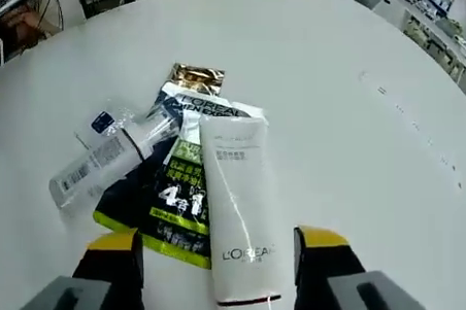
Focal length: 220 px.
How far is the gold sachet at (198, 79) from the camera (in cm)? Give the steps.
Actual size ≈ 6.3 cm
Opposite edges: (170, 73), (222, 84)
Size in the image = √((222 − 170)² + (84 − 73)²) = 53 px
Depth = focal length × actual size ÷ size in the image = 220 × 6.3 ÷ 53 = 26.2 cm
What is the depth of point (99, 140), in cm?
18.8
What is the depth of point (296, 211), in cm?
16.3
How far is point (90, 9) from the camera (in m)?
1.234
